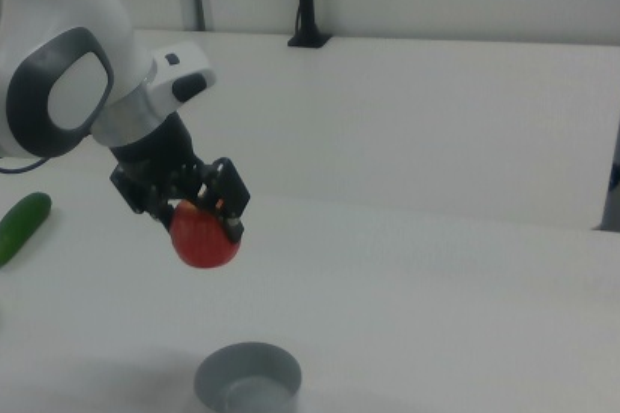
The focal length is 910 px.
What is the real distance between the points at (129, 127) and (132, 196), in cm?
14.6
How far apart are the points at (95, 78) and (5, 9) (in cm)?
9.0
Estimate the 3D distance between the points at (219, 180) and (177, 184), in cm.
4.9
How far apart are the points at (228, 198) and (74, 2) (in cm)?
24.8
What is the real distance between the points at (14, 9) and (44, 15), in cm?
2.5
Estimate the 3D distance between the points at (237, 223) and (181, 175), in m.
0.083
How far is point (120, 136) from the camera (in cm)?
82.5
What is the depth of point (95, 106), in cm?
74.5
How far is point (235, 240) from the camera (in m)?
0.937
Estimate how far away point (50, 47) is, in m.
0.721
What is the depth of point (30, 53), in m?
0.715
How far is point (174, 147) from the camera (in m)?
0.857
